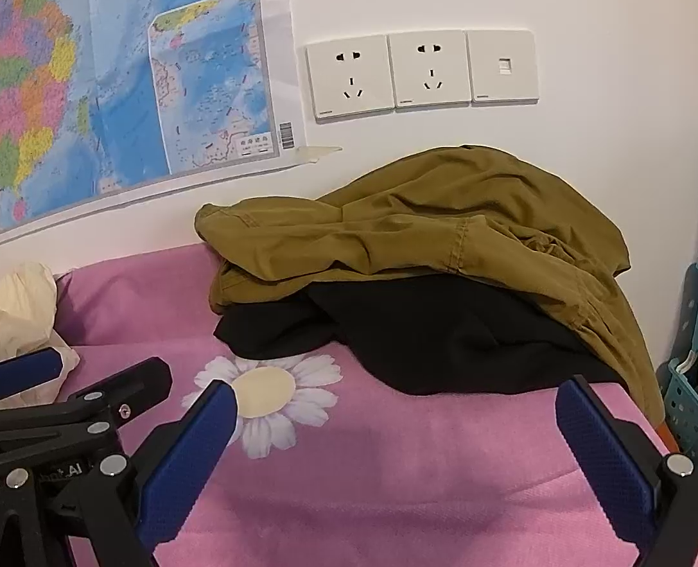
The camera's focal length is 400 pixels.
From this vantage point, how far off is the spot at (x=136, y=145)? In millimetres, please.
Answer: 381
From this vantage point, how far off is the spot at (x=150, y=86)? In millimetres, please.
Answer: 352
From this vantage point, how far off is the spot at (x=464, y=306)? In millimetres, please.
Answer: 259
